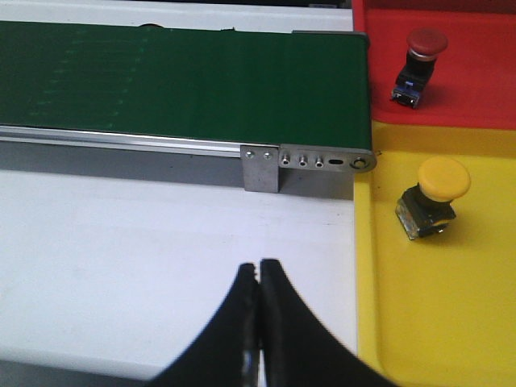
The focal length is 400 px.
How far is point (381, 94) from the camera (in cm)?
45.4
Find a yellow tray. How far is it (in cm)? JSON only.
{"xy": [438, 293], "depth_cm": 32.5}
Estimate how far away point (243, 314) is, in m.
0.084
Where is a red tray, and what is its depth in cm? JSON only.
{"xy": [470, 92], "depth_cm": 45.0}
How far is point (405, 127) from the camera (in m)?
0.390
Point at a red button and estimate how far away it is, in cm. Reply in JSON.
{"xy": [425, 40], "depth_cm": 38.5}
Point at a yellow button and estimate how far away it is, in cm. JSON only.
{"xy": [443, 177], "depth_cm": 29.8}
